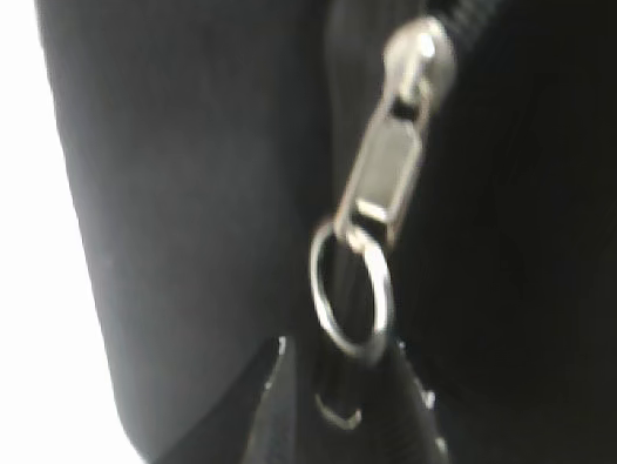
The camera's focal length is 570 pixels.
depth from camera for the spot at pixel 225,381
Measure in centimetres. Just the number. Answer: 18.6
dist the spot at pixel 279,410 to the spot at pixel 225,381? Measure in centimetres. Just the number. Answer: 9.7
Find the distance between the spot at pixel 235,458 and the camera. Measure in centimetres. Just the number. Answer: 7.5
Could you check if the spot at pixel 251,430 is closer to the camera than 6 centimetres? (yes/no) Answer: no
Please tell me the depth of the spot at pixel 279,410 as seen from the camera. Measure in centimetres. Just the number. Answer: 9.3
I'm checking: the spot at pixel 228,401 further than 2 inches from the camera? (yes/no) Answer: yes
